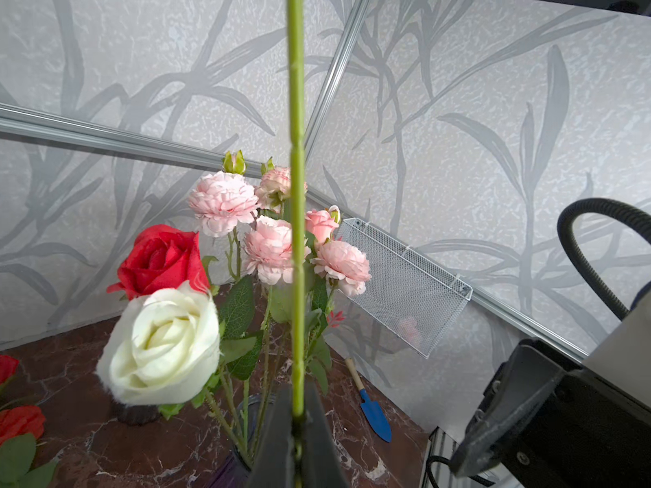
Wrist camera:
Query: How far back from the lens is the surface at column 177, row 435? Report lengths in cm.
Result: Roughly 46.4 centimeters.
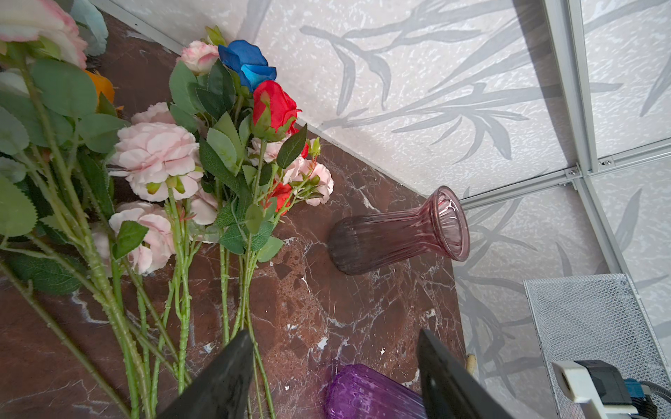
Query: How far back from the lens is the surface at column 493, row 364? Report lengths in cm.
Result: Roughly 69.3 centimeters.
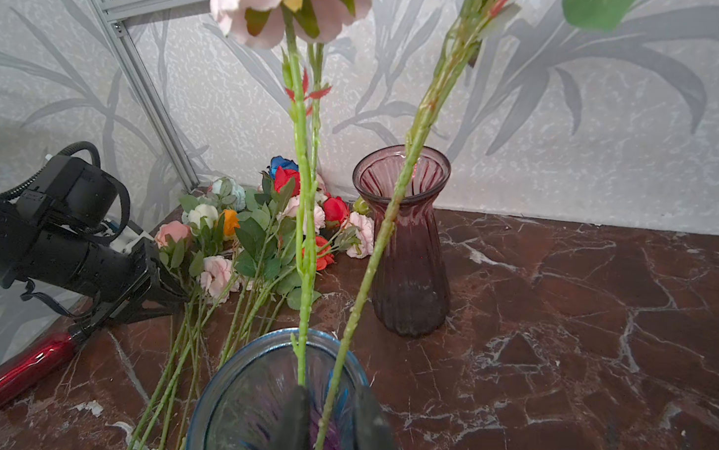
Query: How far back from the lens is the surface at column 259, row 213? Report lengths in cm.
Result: Roughly 56.3 centimeters.
